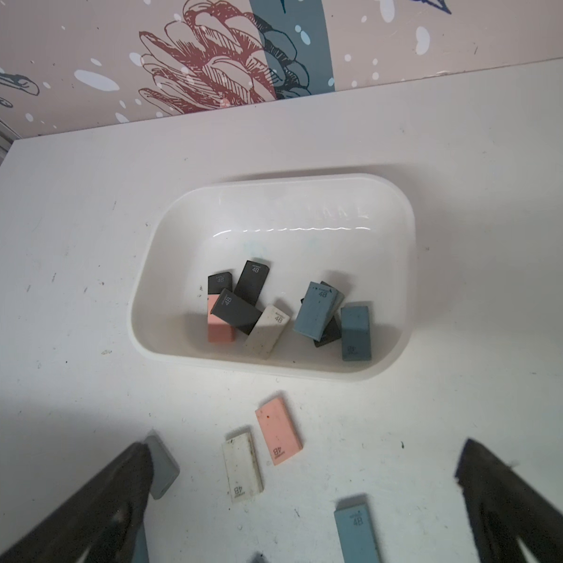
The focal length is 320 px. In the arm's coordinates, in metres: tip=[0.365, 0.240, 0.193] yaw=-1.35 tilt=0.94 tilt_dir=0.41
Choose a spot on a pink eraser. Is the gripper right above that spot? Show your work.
Pink eraser: pixel (279, 431)
Going straight down, the gripper lands at: (358, 449)
Offset right in the image ≈ -0.064 m
Offset up in the image ≈ 0.011 m
Image right, in the arm's axes = (cos(yaw), sin(yaw)) = (cos(-1.35), sin(-1.35)) = (0.219, -0.976)
Image up, in the arm's axes = (-sin(yaw), cos(yaw)) = (0.976, 0.219)
Move = offset right * image right + offset up * image up = -0.064 * (0.219, -0.976) + 0.011 * (0.976, 0.219) = (-0.003, 0.065) m
New position = tip + move = (0.365, 0.240) + (-0.003, 0.065) = (0.362, 0.305) m
Distance to move = sqrt((-0.003)^2 + 0.065^2) = 0.065 m
Lined up (within 0.02 m)? 0.065 >= 0.02, so no
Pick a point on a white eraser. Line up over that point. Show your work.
White eraser: pixel (242, 464)
Going straight down, the gripper lands at: (358, 449)
Offset right in the image ≈ -0.096 m
Offset up in the image ≈ -0.012 m
Image right, in the arm's axes = (cos(yaw), sin(yaw)) = (cos(-1.35), sin(-1.35)) = (0.219, -0.976)
Image up, in the arm's axes = (-sin(yaw), cos(yaw)) = (0.976, 0.219)
Move = offset right * image right + offset up * image up = -0.096 * (0.219, -0.976) + (-0.012) * (0.976, 0.219) = (-0.033, 0.091) m
New position = tip + move = (0.365, 0.240) + (-0.033, 0.091) = (0.332, 0.331) m
Distance to move = sqrt((-0.033)^2 + 0.091^2) = 0.097 m
Lined up before moving (within 0.02 m)? 0.097 >= 0.02, so no
